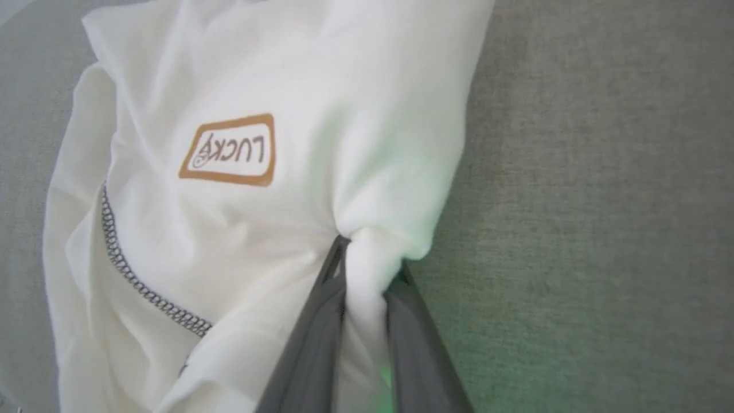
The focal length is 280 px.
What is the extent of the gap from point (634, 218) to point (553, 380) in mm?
59

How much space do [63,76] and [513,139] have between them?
294mm

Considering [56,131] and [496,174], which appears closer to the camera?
[496,174]

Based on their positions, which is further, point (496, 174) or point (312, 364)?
point (496, 174)

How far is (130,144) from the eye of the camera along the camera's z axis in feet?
0.420

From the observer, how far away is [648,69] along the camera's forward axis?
95 mm

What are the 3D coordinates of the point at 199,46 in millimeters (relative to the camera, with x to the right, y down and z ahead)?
(-67, -65, 114)

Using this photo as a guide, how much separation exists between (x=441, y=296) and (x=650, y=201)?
0.247 feet

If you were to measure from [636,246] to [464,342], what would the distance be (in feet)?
0.209

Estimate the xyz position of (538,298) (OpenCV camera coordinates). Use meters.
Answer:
(0.059, 0.031, 0.094)

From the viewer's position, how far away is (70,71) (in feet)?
0.629

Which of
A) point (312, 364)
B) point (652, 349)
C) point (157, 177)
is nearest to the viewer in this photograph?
point (312, 364)

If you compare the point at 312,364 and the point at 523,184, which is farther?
the point at 523,184

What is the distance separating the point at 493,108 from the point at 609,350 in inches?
3.54

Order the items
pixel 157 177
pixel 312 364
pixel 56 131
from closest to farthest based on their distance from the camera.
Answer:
pixel 312 364, pixel 157 177, pixel 56 131

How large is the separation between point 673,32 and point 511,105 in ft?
0.208

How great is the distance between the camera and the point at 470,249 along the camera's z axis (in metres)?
0.101

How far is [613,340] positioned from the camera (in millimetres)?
86

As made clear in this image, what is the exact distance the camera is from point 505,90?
108 millimetres

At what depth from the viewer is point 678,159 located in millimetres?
88

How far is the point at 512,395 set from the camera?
0.302ft

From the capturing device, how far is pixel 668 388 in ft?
0.263

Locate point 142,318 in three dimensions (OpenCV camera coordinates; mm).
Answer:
(-95, 48, 119)
